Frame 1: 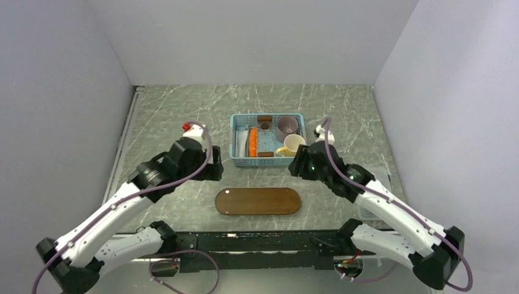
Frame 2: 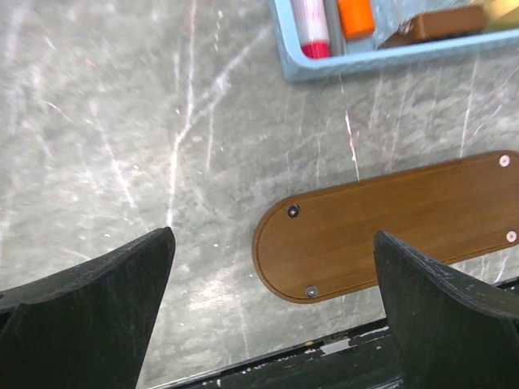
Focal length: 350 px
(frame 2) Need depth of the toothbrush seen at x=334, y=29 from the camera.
311 mm
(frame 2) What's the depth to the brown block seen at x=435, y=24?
258 mm
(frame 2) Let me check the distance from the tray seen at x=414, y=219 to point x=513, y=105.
181 mm
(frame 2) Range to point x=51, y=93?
306 mm
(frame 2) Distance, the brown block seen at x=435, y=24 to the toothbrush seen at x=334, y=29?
88 mm
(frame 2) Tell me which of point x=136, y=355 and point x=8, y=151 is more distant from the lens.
Point x=8, y=151
